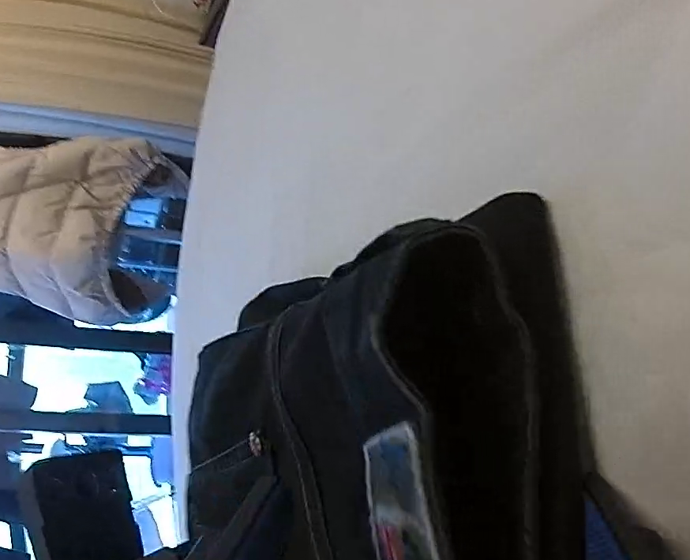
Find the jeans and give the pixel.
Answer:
[424,399]

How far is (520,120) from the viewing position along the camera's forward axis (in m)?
0.16

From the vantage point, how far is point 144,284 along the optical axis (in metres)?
1.34

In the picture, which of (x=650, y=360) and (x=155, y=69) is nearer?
(x=650, y=360)

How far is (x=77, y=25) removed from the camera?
58.30 inches

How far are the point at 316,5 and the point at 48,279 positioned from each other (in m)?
1.08

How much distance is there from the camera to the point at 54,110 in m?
1.39

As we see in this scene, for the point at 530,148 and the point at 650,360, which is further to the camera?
the point at 530,148

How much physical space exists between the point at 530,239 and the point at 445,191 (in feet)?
0.20

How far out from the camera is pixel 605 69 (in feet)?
0.43

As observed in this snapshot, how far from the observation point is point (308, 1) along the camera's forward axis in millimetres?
420

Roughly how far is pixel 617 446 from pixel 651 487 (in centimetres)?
1.5

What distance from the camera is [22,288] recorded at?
1.15m

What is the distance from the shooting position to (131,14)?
1623 millimetres

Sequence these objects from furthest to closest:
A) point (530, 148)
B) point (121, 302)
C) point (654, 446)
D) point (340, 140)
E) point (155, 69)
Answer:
point (155, 69)
point (121, 302)
point (340, 140)
point (530, 148)
point (654, 446)

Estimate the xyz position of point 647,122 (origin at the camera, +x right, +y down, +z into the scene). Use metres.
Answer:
(0.083, -0.049, 0.116)

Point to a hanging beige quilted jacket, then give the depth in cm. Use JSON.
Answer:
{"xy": [61, 233], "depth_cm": 110.1}

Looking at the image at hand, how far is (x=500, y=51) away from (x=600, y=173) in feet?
0.26

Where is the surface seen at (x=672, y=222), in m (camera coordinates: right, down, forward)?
(0.083, -0.018, 0.106)
